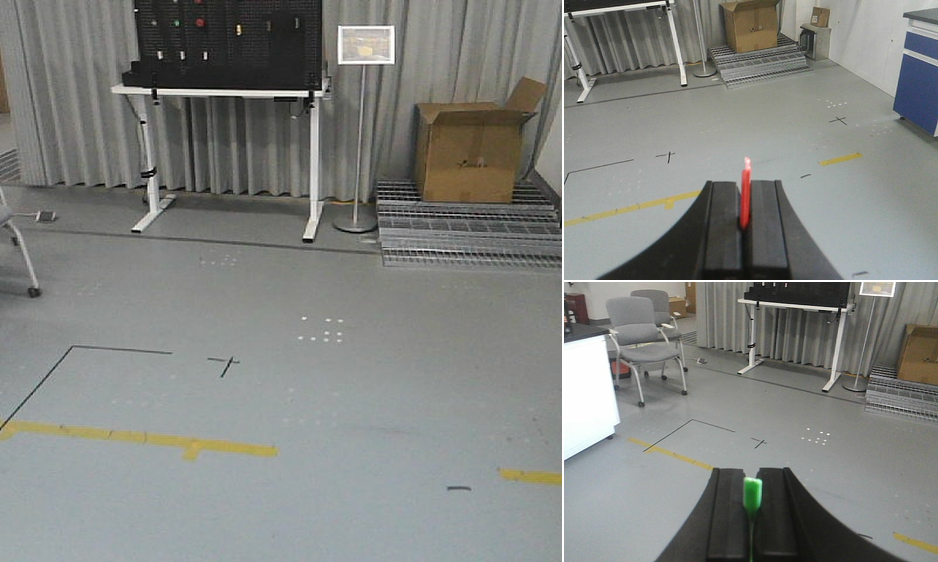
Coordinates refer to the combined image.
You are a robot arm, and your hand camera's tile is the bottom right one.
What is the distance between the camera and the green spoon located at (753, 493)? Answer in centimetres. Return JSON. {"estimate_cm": 10}
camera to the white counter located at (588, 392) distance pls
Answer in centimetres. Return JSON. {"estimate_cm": 181}
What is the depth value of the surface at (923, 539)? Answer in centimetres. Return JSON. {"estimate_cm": 140}
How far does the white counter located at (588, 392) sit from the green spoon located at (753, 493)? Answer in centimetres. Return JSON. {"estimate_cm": 199}
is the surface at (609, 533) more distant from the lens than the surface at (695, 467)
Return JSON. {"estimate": false}
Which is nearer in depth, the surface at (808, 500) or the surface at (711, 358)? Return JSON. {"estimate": "surface at (808, 500)"}
